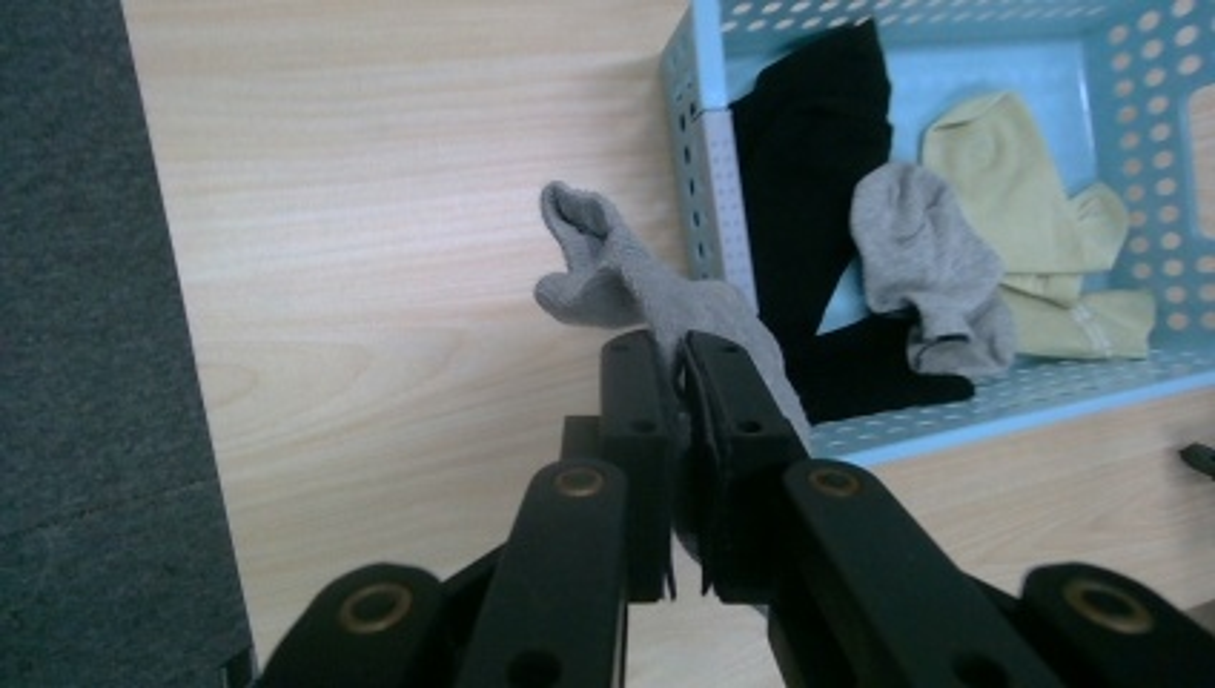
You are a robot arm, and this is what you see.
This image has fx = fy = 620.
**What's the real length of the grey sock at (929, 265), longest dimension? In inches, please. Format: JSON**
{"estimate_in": 4.7}

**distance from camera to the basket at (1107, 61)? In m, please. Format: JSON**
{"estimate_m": 0.356}

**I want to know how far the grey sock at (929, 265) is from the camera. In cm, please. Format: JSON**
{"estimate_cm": 32.7}

